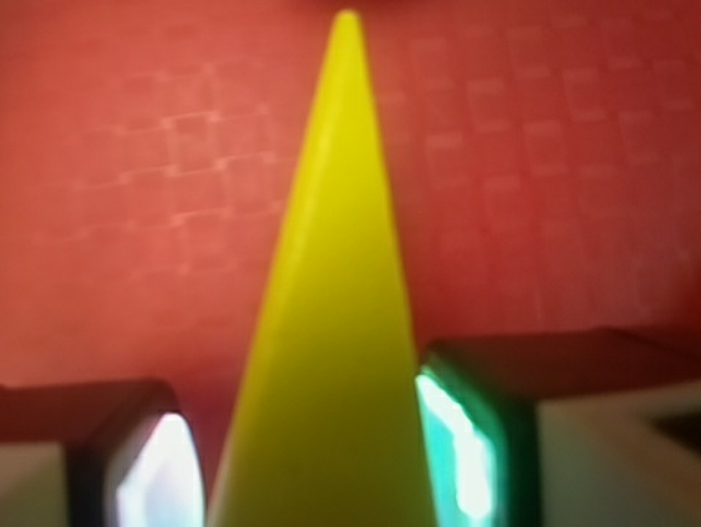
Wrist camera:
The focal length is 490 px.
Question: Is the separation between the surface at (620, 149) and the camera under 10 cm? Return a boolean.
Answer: true

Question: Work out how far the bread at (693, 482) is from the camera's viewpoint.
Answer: I don't see the bread anywhere in the frame.

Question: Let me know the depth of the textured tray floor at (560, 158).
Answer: about 8.2 cm

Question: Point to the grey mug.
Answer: The camera can't see the grey mug from here.

